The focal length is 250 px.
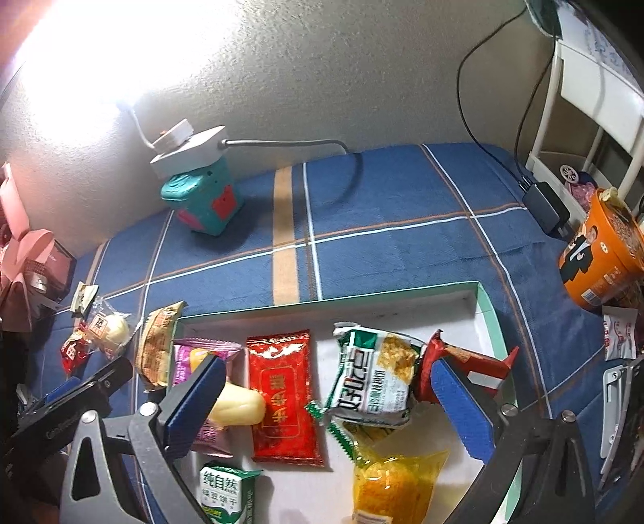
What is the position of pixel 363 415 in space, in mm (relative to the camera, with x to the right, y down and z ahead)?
(24, 84, 140)

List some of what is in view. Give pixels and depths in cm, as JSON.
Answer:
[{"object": "pale yellow roll", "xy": [240, 409], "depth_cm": 16.1}, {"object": "purple packet", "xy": [187, 355], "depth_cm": 18.7}]

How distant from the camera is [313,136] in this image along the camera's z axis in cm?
32.6

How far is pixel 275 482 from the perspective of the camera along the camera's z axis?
15.9cm

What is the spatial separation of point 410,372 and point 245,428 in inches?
5.89

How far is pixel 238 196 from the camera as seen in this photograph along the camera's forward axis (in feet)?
1.044

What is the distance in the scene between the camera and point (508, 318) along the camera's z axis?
19.7 cm

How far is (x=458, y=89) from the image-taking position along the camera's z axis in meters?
0.244

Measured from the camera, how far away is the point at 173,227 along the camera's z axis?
340 millimetres

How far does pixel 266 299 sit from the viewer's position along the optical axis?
0.808 feet

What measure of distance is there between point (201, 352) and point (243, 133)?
0.298 metres

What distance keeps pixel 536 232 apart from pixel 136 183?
623 millimetres

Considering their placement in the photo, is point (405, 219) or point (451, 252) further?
point (405, 219)

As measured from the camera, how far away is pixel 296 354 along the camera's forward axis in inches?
8.06

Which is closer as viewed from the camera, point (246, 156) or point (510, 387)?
point (510, 387)

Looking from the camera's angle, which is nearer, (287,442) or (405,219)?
(287,442)

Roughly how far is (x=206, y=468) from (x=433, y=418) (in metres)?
0.196

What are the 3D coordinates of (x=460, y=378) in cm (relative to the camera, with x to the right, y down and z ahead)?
(5.4, 3.8, 8.3)
